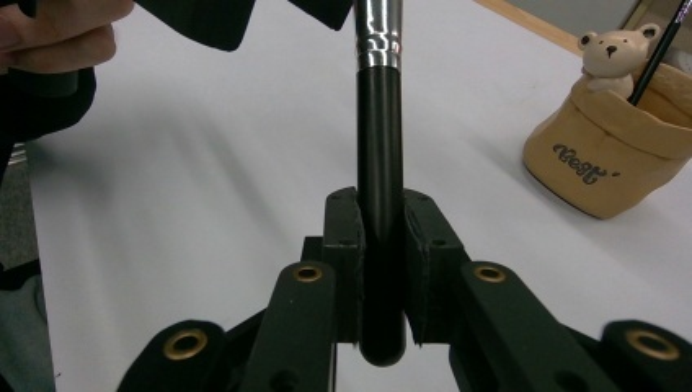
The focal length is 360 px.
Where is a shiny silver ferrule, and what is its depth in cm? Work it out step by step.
Pixel: (376, 40)
Edges: (356, 35), (400, 35)
Size in pixels = 400 - 356 = 44 px
Physical size ≈ 1.0 cm
Distance = focal length × physical size / size in pixels = 360 × 1.0 / 44 = 8.2 cm
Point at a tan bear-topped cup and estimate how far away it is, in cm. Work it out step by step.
Pixel: (609, 149)
Edges: (571, 90), (672, 179)
Size in pixels = √((672 - 571)² + (179 - 90)²) = 135 px
Physical size ≈ 7.6 cm
Distance = focal length × physical size / size in pixels = 360 × 7.6 / 135 = 20.3 cm
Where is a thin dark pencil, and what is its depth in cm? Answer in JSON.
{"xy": [673, 26], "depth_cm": 21.2}
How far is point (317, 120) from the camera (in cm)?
28.2
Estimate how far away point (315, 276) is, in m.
0.066
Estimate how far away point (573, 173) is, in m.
0.225
